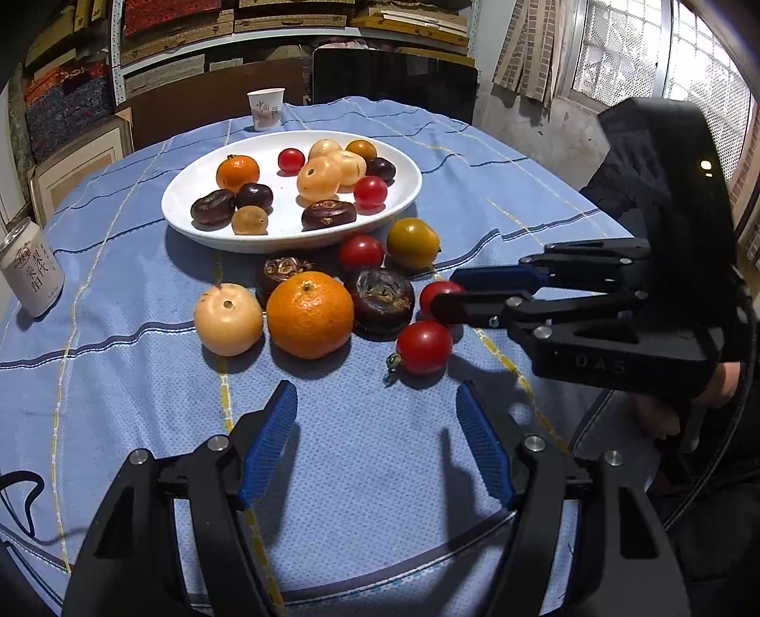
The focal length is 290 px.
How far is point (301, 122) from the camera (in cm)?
48.8
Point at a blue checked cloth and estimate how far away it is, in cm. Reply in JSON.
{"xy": [378, 517], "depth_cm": 10.6}
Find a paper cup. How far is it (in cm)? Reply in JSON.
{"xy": [265, 101], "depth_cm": 40.2}
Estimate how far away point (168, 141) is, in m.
0.445
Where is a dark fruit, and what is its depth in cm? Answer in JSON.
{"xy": [381, 294], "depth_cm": 17.0}
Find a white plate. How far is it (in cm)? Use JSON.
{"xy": [196, 181], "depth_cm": 24.8}
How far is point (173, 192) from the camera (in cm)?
21.5
